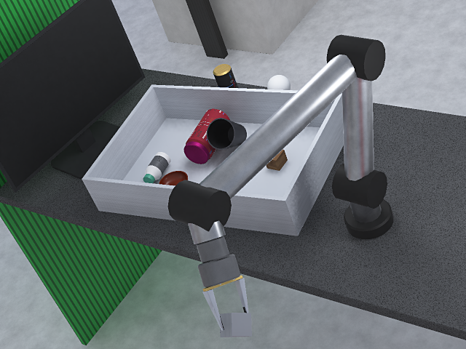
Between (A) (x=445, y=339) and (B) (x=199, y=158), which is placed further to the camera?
(A) (x=445, y=339)

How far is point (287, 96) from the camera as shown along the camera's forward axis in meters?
2.429

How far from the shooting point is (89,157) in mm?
2658

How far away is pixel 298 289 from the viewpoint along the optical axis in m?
2.087

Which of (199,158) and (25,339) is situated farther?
(25,339)

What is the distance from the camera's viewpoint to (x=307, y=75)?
392.0cm

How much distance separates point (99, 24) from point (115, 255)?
909 mm

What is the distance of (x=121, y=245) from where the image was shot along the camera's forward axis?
3.178 m

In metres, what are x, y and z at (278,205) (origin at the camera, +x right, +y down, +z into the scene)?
(0.106, 0.072, 2.130)

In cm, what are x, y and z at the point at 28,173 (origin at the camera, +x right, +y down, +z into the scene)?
(-57.1, -0.3, 254.4)

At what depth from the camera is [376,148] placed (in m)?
2.334

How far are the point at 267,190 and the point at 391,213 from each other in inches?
14.31

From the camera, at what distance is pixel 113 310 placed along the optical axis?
3.201 metres

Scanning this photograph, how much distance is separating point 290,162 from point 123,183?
43.8 centimetres

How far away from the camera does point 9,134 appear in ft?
8.078

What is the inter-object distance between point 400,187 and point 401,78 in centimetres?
158.9

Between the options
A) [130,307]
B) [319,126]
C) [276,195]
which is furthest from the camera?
[130,307]
